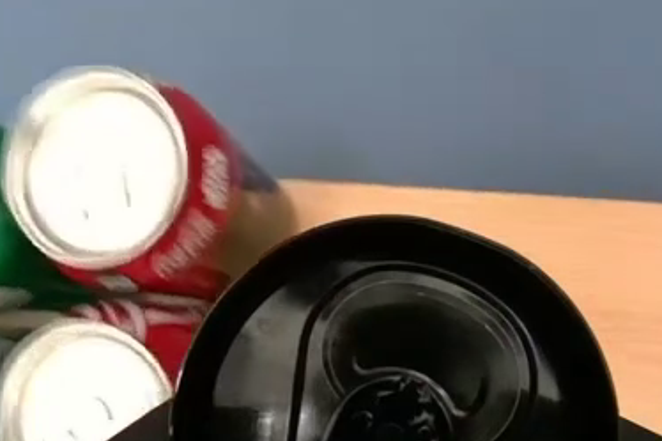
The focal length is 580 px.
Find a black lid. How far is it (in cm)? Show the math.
Position in the image: (395, 411)
Edge pixels: (172, 418), (616, 414)
Apparent size = sqrt((616 - 172)^2 + (418 - 414)^2) = 444 px
Real size ≈ 6.1 cm
Distance from the camera = focal length * real size / apparent size = 580 * 6.1 / 444 = 8.0 cm
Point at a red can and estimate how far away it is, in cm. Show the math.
Position in the image: (128, 169)
Edge pixels: (15, 124), (222, 234)
Apparent size = sqrt((222 - 15)^2 + (234 - 124)^2) = 234 px
Real size ≈ 6.7 cm
Distance from the camera = focal length * real size / apparent size = 580 * 6.7 / 234 = 16.6 cm
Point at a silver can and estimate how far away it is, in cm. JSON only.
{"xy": [80, 381], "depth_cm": 16.9}
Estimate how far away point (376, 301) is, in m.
0.085
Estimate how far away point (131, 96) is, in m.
0.169
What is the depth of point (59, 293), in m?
0.206
